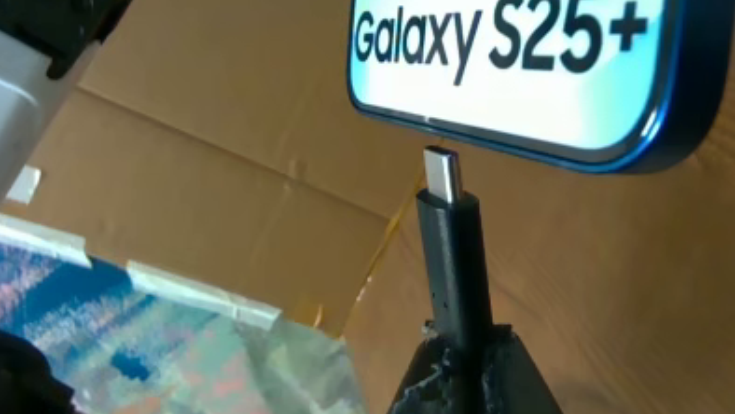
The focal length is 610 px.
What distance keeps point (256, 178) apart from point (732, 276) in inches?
26.24

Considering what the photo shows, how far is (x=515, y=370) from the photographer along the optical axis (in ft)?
0.263

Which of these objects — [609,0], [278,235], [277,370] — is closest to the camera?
[609,0]

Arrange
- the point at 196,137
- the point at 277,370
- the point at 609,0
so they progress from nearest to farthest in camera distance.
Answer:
the point at 609,0, the point at 196,137, the point at 277,370

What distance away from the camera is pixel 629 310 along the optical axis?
17.90 inches

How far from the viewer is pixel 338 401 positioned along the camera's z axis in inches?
41.84

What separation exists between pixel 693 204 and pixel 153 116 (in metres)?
0.692

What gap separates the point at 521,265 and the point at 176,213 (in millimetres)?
519

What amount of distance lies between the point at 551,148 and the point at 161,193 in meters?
0.886

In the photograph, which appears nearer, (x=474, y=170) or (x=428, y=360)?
(x=428, y=360)

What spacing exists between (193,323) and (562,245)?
633mm

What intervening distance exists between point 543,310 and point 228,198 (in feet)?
1.697

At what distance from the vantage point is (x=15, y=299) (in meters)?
0.938

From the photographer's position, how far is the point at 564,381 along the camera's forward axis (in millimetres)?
494

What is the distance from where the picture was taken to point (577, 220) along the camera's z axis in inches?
21.86

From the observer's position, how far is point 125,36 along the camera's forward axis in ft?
2.689

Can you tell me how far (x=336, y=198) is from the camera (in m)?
0.932

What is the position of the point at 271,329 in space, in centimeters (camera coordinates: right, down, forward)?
(-14.6, 19.2, 100.6)

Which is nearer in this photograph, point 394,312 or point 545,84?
point 545,84

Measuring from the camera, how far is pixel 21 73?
0.224m

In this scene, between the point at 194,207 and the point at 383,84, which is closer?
the point at 383,84

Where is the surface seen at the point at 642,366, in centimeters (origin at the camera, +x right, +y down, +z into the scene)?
(20.1, 11.7, 42.4)

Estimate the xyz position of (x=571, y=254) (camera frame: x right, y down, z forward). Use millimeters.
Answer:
(190, 44, 545)
